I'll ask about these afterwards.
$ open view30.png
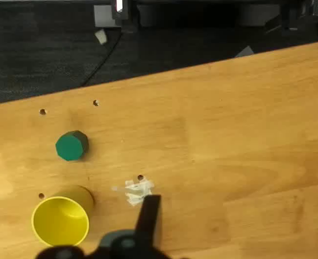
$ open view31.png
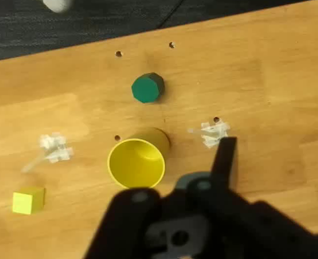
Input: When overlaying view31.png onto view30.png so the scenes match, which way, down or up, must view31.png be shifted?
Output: down
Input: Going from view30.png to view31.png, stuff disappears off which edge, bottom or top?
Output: top
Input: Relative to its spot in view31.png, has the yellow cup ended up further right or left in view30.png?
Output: left
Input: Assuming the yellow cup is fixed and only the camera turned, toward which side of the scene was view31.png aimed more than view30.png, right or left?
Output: left
